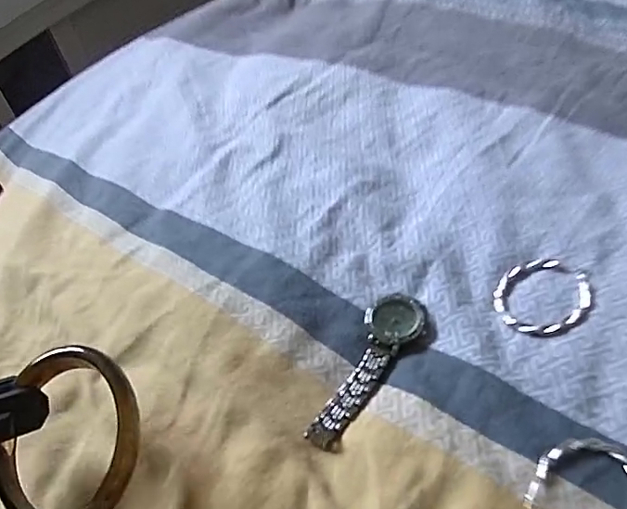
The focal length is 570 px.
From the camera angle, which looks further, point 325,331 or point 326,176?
point 326,176

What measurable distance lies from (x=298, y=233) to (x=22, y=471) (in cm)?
17.6

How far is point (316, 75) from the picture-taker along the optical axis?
0.424 metres

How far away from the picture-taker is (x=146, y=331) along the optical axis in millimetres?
259

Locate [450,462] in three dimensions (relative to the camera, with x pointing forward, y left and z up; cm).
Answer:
(17.7, -4.5, -6.9)

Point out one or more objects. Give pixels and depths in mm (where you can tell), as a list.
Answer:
- wristwatch (376, 356): 221 mm
- twisted silver hoop (594, 495)
- bedspread (190, 481): 199 mm

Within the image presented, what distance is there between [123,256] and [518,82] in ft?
0.899

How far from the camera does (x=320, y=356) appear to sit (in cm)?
22.7

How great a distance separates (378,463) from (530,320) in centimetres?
8.3

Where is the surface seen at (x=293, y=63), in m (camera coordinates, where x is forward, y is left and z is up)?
(0.454, 0.020, 0.159)

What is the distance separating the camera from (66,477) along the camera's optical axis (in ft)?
0.714

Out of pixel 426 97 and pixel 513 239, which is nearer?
pixel 513 239

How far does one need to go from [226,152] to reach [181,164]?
0.032 metres

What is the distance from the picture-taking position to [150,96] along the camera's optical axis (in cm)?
47.8

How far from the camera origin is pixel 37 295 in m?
0.313

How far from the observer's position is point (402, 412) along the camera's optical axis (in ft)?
0.652

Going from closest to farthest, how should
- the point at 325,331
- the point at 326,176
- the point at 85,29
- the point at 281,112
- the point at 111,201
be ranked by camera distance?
the point at 325,331 < the point at 326,176 < the point at 111,201 < the point at 281,112 < the point at 85,29

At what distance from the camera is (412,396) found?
0.203 meters
